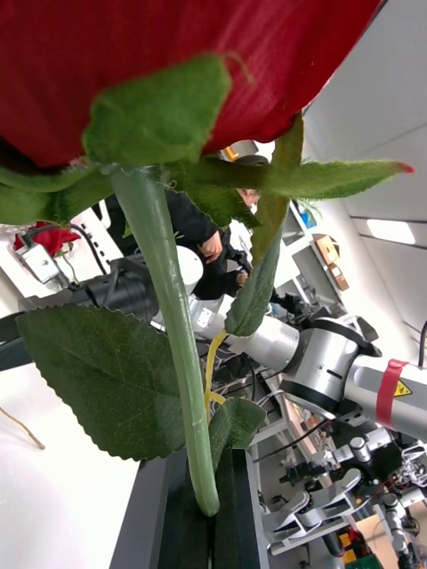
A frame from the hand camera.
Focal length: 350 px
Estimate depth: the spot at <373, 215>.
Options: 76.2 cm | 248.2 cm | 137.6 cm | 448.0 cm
448.0 cm
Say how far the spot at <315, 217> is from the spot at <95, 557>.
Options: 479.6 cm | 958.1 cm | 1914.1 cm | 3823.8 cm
479.6 cm
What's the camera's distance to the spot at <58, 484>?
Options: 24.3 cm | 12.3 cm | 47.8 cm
47.8 cm
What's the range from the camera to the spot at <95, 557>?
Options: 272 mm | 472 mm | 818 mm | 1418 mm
472 mm
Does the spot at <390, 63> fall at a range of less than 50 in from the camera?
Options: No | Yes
No
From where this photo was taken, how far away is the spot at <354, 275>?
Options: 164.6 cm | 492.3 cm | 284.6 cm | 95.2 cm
492.3 cm
